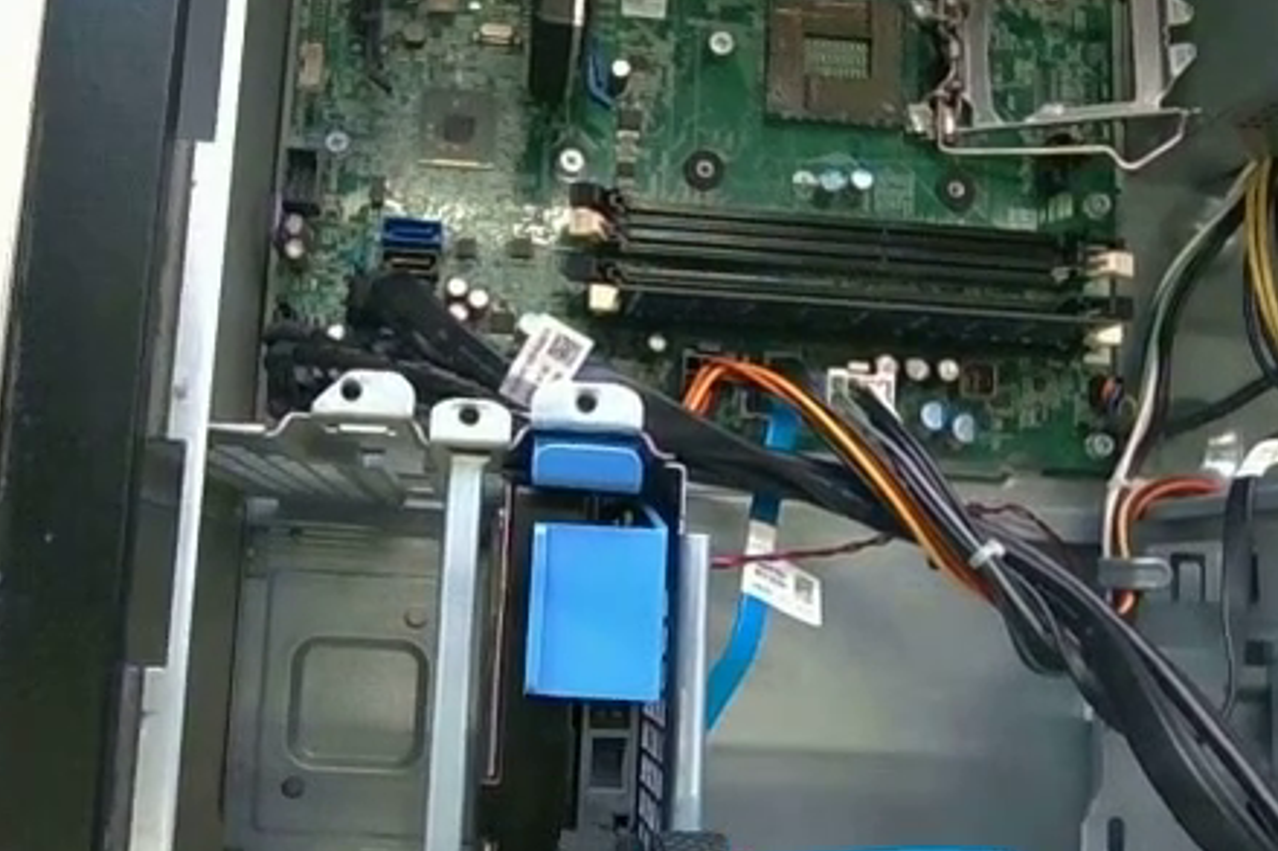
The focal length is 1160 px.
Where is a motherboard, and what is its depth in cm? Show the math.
Pixel: (631, 50)
Endpoints: (296, 50), (1095, 111)
Span in the image = √((1095 − 296)² + (111 − 50)²) = 801 px
Physical span ≈ 22.8 cm
Depth = focal length × physical span ÷ span in the image = 1160 × 22.8 ÷ 801 = 33.0 cm
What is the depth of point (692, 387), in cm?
29.3
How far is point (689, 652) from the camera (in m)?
0.185
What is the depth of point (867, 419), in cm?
29.0
